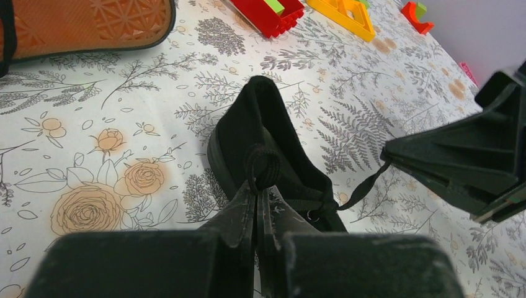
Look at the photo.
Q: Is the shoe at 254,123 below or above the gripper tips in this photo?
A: Above.
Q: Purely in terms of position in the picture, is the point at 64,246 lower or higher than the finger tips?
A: Lower.
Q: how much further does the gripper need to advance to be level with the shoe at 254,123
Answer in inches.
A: 1.9 in.
